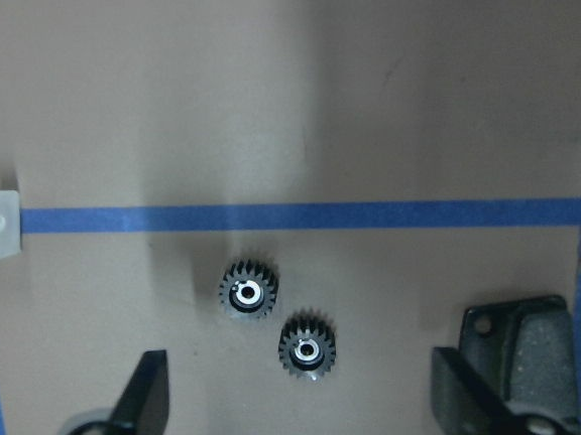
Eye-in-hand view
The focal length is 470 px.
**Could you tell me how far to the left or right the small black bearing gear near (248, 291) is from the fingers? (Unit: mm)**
17 to the left

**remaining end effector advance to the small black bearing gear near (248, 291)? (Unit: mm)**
18

